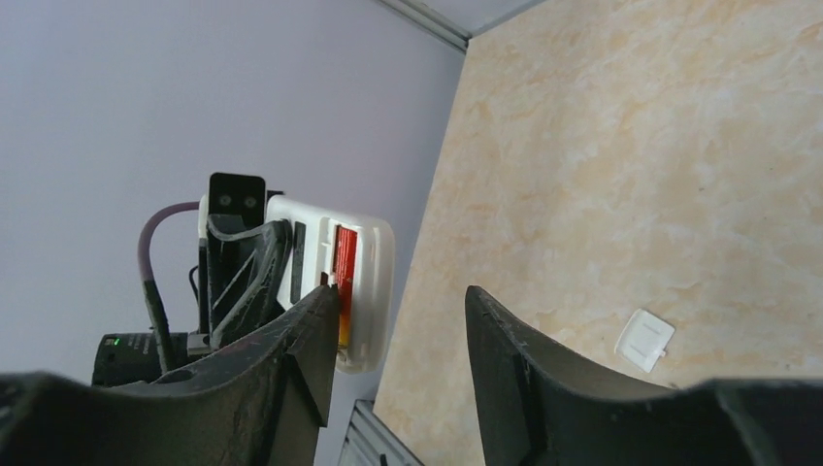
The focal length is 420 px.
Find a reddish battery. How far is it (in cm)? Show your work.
Pixel: (345, 254)
Edges: (338, 335), (347, 229)
Apparent size = √((347 − 338)² + (335 − 229)²) = 106 px
Actual size ≈ 3.5 cm
Depth = focal length × actual size / apparent size = 420 × 3.5 / 106 = 13.9 cm
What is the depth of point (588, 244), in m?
0.455
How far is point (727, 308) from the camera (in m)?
0.331
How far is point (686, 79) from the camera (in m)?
0.410
